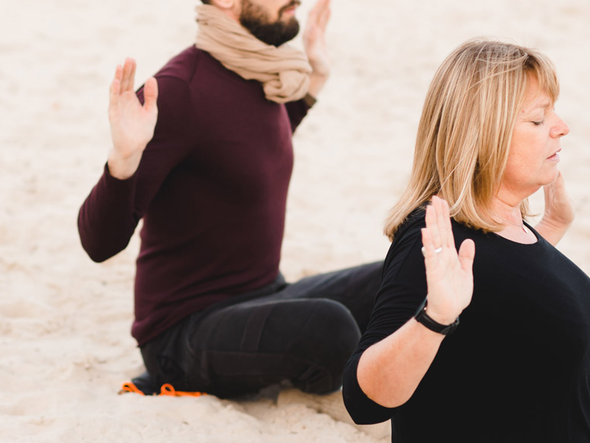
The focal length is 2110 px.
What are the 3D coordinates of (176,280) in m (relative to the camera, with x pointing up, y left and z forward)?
(-0.24, 0.48, 8.47)

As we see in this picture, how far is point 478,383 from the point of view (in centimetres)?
523

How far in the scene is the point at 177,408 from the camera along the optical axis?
8.15 meters

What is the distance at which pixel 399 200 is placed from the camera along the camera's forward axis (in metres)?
5.60

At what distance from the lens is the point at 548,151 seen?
5.39 m

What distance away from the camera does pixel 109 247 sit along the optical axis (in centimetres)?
769

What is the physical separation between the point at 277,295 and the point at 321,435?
90 cm

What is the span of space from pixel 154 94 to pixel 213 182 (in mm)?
1161

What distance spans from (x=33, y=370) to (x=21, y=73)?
6626mm

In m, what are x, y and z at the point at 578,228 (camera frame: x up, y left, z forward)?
(-0.04, -1.58, 11.87)

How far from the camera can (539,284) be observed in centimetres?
524

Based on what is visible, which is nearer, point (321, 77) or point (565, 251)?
point (321, 77)

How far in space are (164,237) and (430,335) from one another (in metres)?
3.86

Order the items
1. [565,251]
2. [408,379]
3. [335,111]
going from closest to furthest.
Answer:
[408,379]
[565,251]
[335,111]

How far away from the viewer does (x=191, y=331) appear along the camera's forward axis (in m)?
8.29

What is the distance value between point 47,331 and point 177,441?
218 cm

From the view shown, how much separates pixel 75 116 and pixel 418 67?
315cm

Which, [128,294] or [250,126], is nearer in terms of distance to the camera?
[250,126]

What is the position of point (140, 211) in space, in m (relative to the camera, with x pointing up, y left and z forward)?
(0.04, 0.59, 7.99)

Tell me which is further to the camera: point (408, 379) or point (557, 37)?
point (557, 37)

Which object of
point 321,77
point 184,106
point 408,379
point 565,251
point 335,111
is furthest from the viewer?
point 335,111

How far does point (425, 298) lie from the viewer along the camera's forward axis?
4985 mm

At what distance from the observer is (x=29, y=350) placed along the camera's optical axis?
30.3ft
